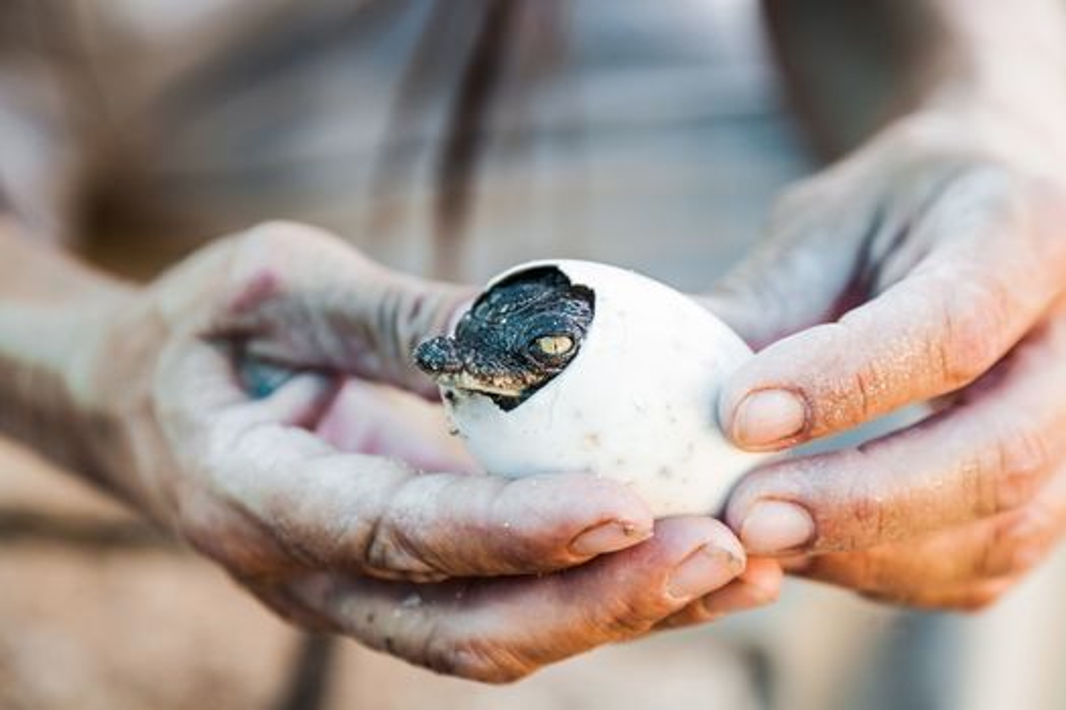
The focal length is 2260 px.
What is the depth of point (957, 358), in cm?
51.2
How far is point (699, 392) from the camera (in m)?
0.49
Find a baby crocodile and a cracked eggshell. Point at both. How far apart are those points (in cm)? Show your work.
Baby crocodile: at (512, 337), depth ~ 48.5 cm
Cracked eggshell: at (624, 398), depth ~ 48.1 cm
Gap across the image ~ 2.7 cm
Depth gap = 48.5 - 48.1 = 0.4 cm
Distance = sqrt(gap across the image**2 + depth gap**2) = sqrt(2.7**2 + 0.4**2) = 2.7 cm
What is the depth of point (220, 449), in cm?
55.3
